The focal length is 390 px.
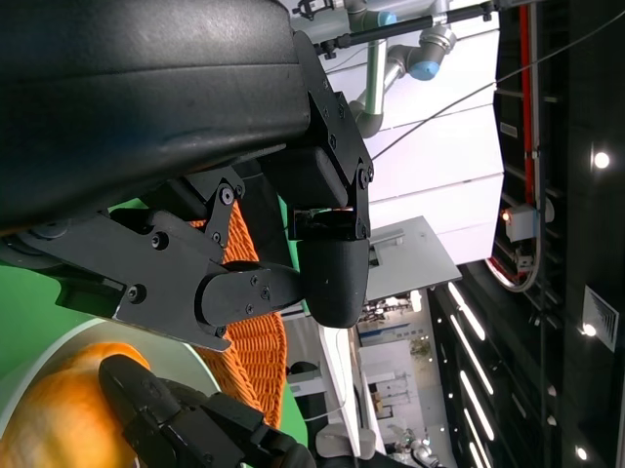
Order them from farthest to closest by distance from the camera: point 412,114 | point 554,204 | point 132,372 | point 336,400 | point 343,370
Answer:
1. point 554,204
2. point 412,114
3. point 343,370
4. point 336,400
5. point 132,372

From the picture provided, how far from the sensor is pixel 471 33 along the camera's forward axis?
5.770 feet

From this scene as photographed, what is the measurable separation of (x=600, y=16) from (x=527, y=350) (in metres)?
4.00

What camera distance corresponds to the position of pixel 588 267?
3.80m

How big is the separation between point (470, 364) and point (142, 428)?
20.282 ft

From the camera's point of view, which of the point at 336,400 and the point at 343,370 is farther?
the point at 343,370

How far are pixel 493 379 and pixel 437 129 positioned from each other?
4.94m

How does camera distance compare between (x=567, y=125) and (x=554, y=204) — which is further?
(x=554, y=204)

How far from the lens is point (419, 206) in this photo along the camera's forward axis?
7.099 ft

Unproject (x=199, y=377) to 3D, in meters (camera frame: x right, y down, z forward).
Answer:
(-0.091, 0.110, 0.290)

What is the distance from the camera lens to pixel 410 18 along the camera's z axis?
5.043ft

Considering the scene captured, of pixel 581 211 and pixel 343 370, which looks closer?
pixel 343 370

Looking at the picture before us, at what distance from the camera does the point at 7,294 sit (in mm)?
245

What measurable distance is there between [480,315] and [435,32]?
4.94 meters

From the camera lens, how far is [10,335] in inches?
9.48

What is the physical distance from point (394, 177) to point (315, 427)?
53.57 inches

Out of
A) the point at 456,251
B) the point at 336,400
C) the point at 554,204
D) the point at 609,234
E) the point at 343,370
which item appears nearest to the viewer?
the point at 336,400

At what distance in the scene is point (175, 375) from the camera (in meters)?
0.29

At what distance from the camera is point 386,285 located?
1.45 metres

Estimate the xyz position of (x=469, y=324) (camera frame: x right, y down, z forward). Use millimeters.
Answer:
(2220, 1321, 5611)

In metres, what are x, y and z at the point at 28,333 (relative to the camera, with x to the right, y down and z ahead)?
(-0.195, 0.067, 0.253)

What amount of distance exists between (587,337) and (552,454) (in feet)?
8.08

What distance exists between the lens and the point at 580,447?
179.24 inches
